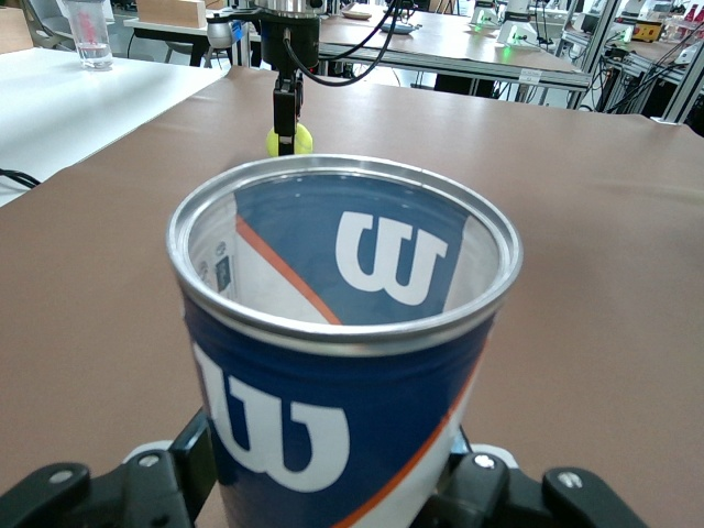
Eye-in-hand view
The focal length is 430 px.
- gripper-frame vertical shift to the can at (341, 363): 0.05 m up
